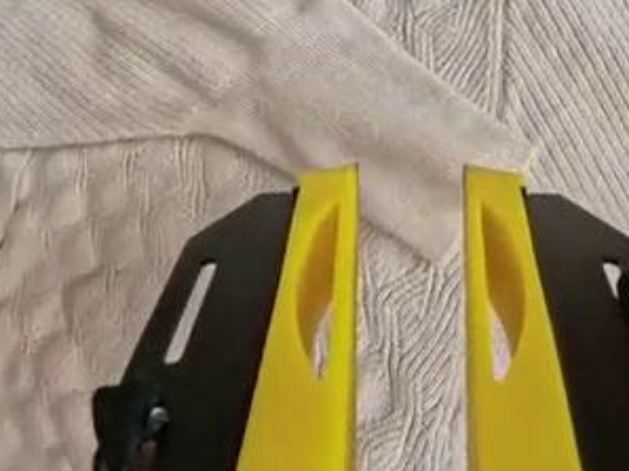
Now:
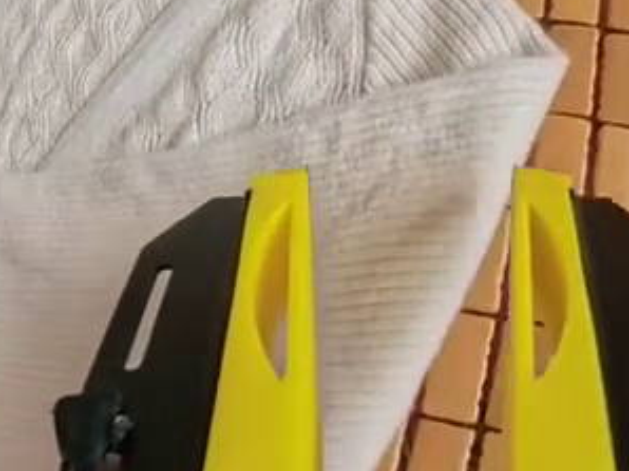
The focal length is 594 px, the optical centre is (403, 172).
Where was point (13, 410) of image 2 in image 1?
[144, 52]
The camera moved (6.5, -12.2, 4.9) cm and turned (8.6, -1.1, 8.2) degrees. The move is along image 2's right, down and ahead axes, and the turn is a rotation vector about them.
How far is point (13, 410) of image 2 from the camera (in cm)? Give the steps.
Match in image 1: (144, 52)
Lens distortion: too large to triangulate
Estimated depth ≈ 25.6 cm
